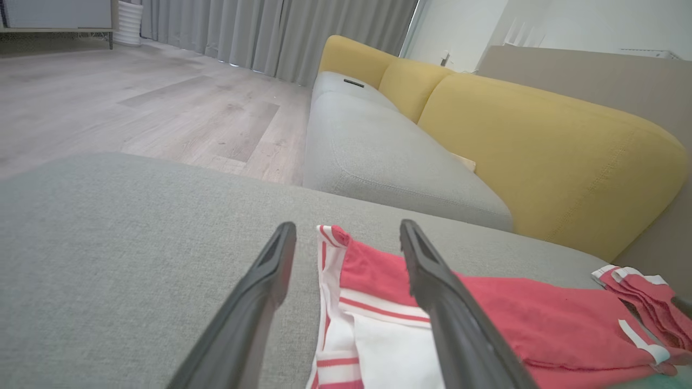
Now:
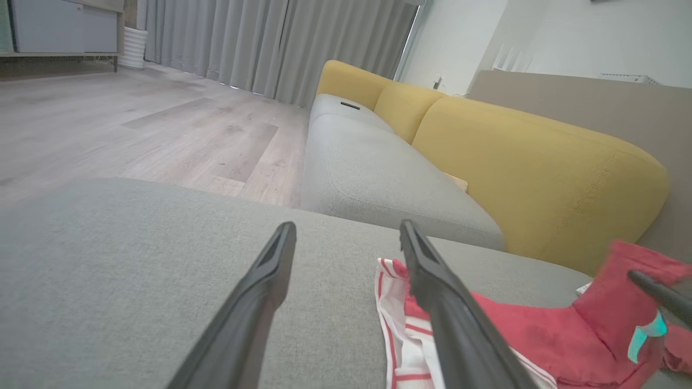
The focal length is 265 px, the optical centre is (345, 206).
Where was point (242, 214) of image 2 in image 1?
[240, 191]
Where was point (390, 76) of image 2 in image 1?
[395, 53]
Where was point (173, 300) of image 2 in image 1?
[163, 281]
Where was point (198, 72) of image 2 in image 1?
[196, 49]
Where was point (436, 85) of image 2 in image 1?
[443, 62]
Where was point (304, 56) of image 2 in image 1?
[305, 31]
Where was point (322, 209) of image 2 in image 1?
[325, 188]
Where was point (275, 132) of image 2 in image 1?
[276, 111]
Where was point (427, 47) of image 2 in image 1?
[435, 21]
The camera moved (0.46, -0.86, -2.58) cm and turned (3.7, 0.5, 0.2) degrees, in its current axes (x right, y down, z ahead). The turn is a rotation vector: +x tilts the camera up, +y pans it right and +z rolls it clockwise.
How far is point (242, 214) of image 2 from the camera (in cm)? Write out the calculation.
In image 1: (240, 191)
Lens distortion: small
Corrected for the turn = (240, 191) rotated by (-3.7, -0.5, -0.2) degrees = (237, 208)
Shift in y = 208 - 214 = -6 px, too small to triangulate
Depth by eye ~ 36.9 cm
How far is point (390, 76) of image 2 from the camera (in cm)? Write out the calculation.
In image 1: (395, 53)
Lens distortion: small
Corrected for the turn = (395, 53) rotated by (-3.7, -0.5, -0.2) degrees = (390, 75)
Shift in y = 75 - 76 = -1 px, too small to triangulate
Depth by eye ~ 351.3 cm
